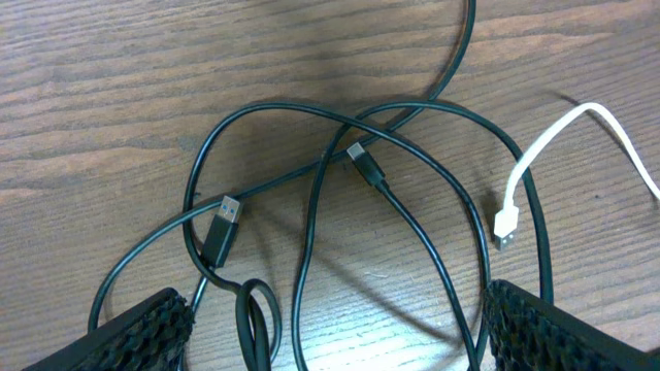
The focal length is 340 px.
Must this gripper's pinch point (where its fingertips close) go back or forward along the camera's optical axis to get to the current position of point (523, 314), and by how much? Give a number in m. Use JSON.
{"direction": "back", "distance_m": 0.019}

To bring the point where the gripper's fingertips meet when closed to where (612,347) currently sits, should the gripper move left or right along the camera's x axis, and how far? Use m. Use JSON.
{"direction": "right", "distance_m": 0.049}

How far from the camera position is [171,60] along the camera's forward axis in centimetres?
21.2

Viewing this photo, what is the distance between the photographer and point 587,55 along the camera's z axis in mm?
214

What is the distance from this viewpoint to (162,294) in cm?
8.5

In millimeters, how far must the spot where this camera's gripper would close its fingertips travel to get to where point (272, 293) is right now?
104

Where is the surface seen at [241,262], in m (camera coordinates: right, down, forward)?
(-0.053, 0.044, 0.194)

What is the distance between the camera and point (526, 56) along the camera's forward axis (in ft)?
0.70

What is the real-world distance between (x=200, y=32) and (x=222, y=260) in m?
0.14

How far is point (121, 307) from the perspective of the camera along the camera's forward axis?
0.19 metres

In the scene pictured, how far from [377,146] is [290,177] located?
2.22 inches

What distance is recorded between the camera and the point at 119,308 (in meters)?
0.19

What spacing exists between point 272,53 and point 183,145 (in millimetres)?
81

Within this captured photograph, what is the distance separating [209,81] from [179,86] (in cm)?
1.9

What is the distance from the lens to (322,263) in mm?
195

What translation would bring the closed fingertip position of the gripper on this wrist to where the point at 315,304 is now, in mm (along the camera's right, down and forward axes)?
(-9, 34, 96)

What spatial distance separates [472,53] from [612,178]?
11.5 cm

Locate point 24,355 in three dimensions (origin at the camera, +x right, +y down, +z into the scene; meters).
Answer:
(-0.173, 0.094, 0.186)

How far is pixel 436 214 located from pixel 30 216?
0.793 feet

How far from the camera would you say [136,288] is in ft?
0.63

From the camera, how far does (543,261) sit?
0.19 meters

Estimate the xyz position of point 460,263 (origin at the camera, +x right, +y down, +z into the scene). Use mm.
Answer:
(74, 45, 195)
